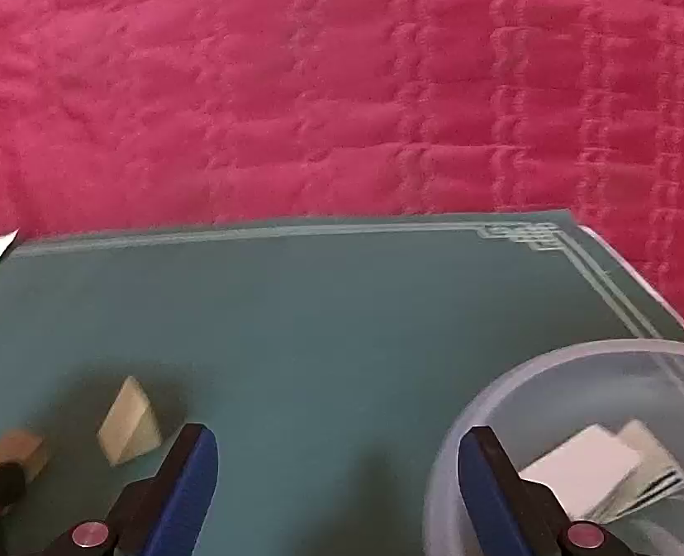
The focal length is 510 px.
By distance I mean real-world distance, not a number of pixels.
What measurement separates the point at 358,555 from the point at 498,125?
44.0 cm

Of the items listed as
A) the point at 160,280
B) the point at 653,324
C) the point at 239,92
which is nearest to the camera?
the point at 653,324

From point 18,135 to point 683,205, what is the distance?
79.1 centimetres

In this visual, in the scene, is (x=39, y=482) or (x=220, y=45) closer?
(x=39, y=482)

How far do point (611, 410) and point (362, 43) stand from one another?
0.399 meters

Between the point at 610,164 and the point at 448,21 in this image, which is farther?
the point at 610,164

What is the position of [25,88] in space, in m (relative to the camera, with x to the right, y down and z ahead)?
(-0.366, -0.225, 0.482)

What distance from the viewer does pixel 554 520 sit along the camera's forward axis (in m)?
0.076

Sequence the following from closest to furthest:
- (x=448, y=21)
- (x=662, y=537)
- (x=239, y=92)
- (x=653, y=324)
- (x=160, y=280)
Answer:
(x=662, y=537) < (x=653, y=324) < (x=160, y=280) < (x=448, y=21) < (x=239, y=92)

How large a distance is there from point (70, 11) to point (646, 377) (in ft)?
2.022

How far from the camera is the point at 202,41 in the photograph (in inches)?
18.45

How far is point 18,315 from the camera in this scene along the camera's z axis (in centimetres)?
37.1

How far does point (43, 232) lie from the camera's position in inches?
21.32

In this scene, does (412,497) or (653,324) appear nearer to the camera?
(412,497)

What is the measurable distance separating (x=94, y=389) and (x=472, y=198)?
0.406m

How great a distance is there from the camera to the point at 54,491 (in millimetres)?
203

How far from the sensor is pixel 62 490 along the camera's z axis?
0.204 m

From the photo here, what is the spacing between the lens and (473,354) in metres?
0.299

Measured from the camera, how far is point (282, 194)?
0.528 meters

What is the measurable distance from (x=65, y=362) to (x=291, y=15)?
376 mm

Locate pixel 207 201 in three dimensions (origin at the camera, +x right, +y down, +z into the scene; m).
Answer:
(-0.143, -0.082, 0.531)

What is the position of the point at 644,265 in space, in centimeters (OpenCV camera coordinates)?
(36.0, -1.8, 53.2)

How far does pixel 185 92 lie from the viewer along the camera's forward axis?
49.0 cm
